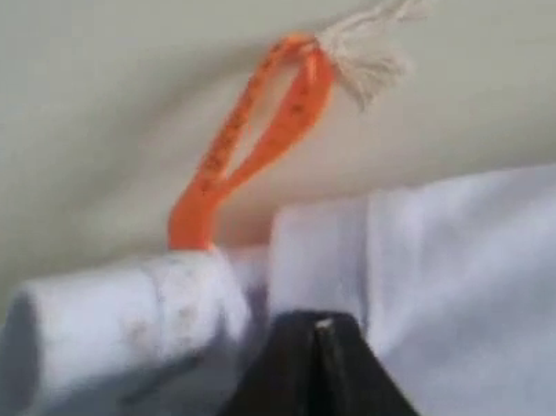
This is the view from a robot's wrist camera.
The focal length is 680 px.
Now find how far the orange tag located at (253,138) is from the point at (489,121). 5.0 cm
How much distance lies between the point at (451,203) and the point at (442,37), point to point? 3.6 cm
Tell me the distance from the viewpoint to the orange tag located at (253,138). 14.5 cm
